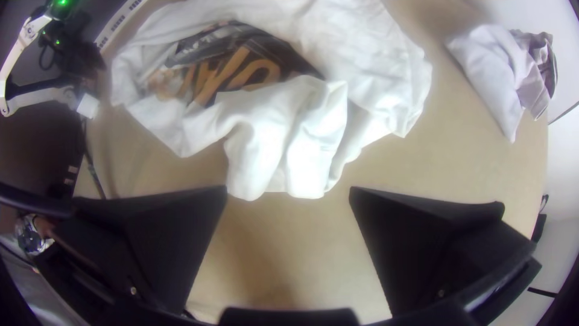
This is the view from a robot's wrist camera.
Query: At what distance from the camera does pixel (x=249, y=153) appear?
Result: 17.5 cm.
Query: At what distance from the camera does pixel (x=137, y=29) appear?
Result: 43.0 cm.
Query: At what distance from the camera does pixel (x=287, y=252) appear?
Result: 20.0 cm.
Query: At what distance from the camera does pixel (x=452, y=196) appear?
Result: 17.9 cm.
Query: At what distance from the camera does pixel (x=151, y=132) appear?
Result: 28.4 cm.
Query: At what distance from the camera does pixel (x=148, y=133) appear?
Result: 28.6 cm.
